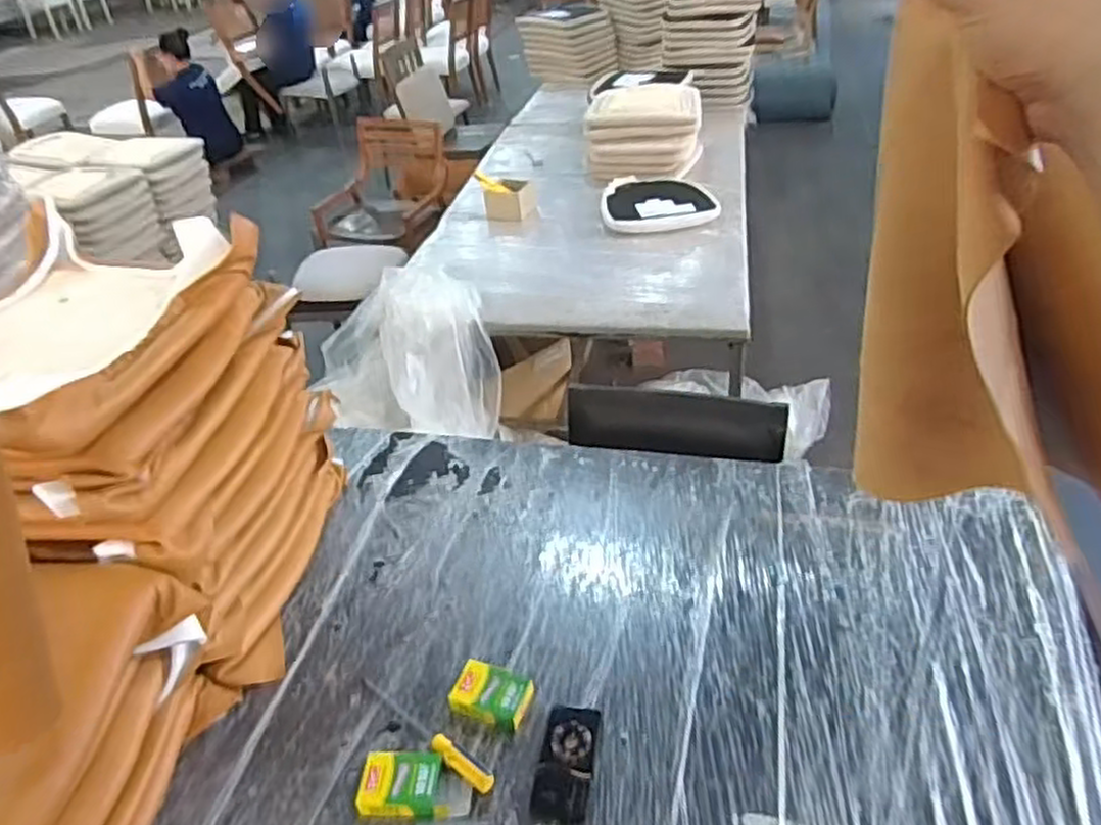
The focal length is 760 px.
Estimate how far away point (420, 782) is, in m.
1.09
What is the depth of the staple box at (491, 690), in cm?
120.8
